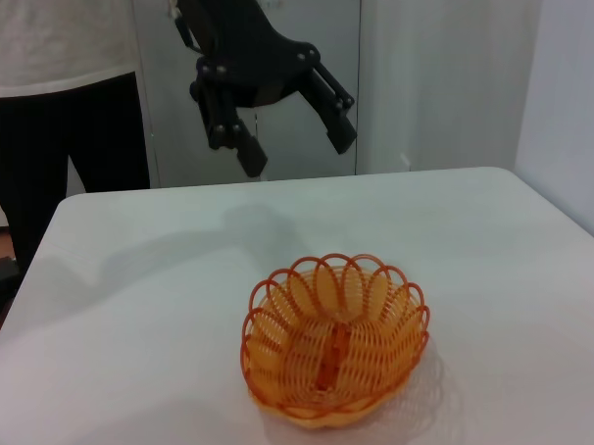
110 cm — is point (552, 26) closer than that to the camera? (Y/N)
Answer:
Y
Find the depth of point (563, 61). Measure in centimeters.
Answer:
approximately 71.2 cm
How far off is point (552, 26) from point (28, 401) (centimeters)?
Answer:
approximately 68.6 cm
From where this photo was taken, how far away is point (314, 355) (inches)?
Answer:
approximately 18.4 in
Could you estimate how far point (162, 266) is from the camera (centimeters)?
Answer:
approximately 60.1 cm
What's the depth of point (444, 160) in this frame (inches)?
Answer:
approximately 46.8 in
